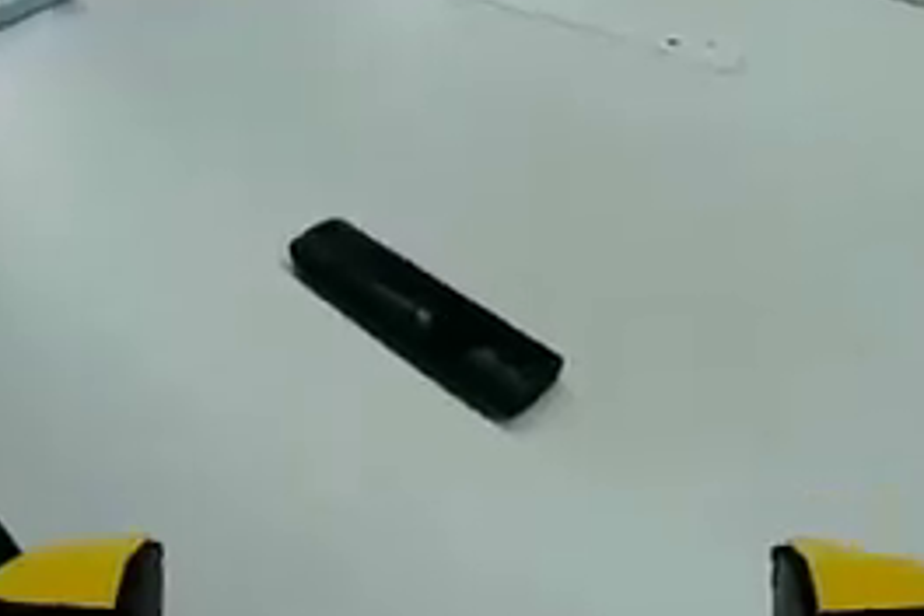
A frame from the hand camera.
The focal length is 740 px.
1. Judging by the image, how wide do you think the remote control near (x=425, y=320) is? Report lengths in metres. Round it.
0.04 metres
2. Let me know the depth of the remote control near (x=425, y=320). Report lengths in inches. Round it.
13 inches
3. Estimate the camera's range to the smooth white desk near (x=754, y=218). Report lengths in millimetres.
408 millimetres
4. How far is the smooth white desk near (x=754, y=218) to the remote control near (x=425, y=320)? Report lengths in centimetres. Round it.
21 centimetres
